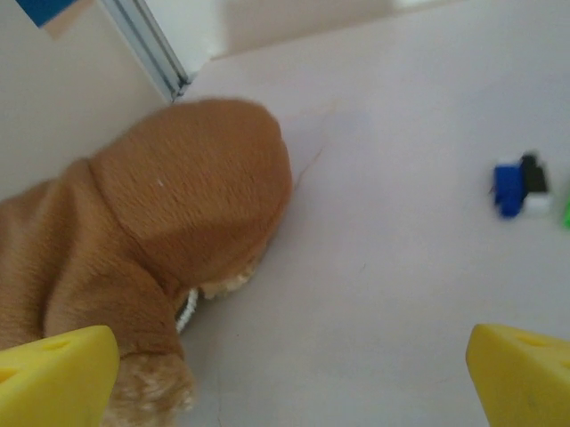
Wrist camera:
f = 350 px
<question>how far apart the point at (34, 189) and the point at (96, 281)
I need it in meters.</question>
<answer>0.07 m</answer>
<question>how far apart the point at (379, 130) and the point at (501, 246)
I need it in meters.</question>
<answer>0.13 m</answer>
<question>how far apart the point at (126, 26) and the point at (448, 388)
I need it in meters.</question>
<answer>0.51 m</answer>
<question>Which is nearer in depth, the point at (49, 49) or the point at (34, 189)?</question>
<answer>the point at (34, 189)</answer>
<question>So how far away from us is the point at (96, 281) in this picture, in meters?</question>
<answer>0.15 m</answer>
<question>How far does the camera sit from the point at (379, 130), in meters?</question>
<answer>0.28 m</answer>
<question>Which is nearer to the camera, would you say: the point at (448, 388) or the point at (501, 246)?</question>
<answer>the point at (448, 388)</answer>
